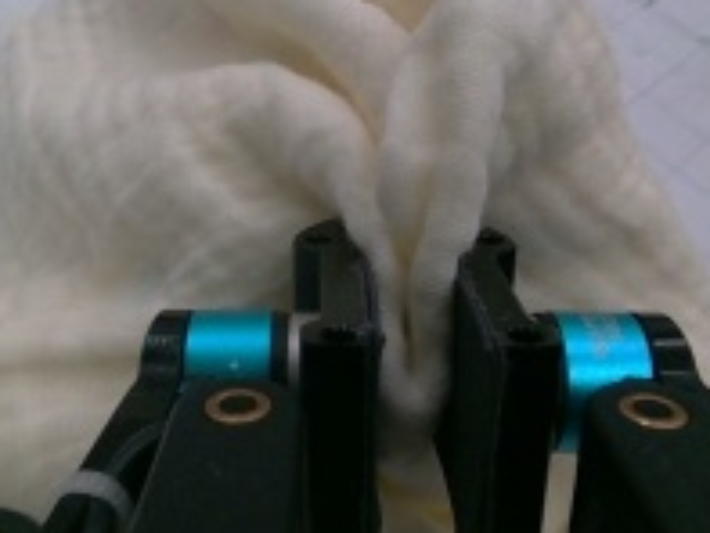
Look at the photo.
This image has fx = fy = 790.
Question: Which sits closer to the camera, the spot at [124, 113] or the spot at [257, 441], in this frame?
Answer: spot at [257, 441]

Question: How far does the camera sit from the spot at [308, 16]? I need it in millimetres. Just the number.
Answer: 123

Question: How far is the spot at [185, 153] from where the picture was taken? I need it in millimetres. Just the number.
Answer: 114

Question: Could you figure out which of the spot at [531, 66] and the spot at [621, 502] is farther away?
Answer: spot at [531, 66]

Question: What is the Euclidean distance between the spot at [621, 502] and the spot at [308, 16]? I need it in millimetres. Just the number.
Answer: 88

